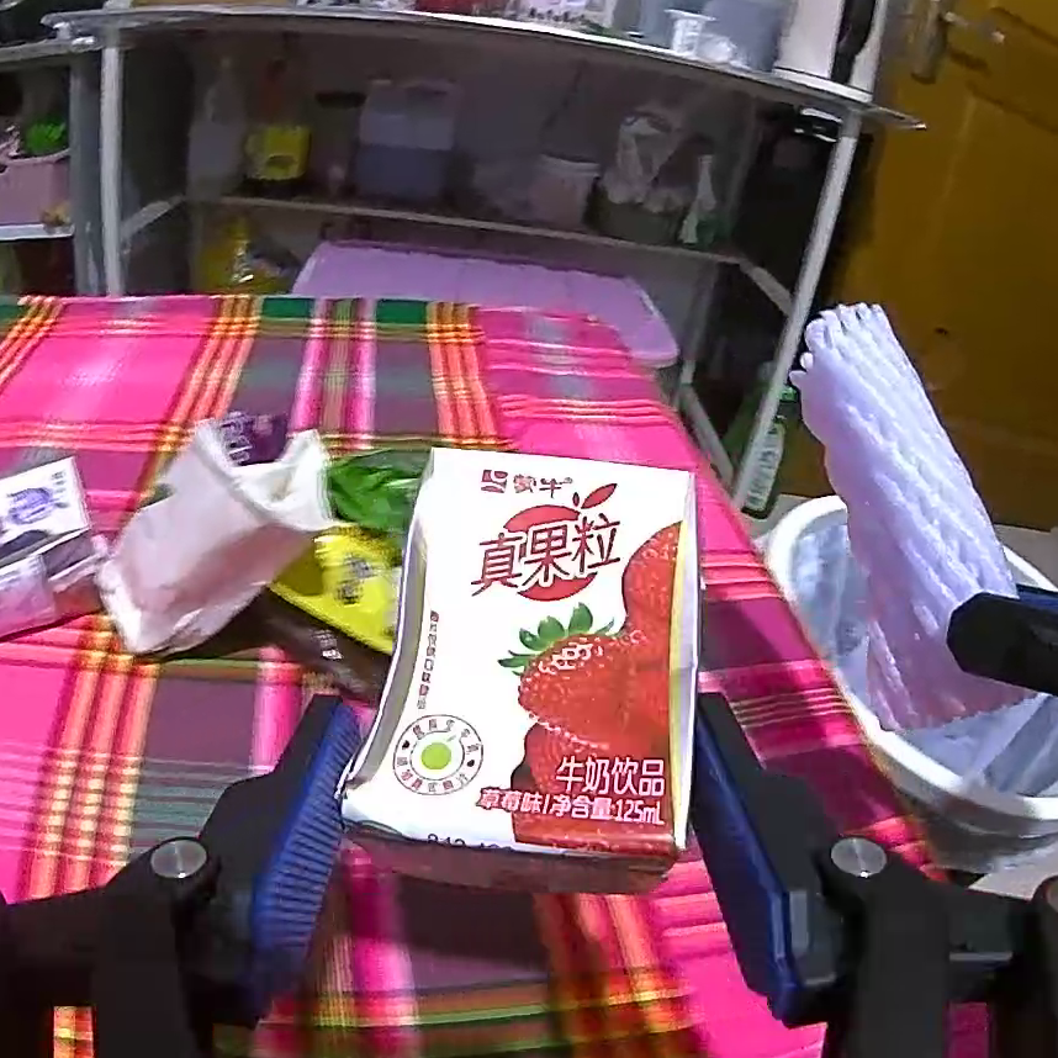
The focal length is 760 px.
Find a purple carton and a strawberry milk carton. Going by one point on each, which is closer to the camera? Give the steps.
Purple carton: pixel (6, 554), depth ≈ 21.2 cm
Strawberry milk carton: pixel (533, 731), depth ≈ 10.9 cm
Compare the depths: 10.9 < 21.2
Answer: strawberry milk carton
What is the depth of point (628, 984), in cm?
16.7
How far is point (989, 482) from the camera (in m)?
1.371
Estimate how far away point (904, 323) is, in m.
1.170
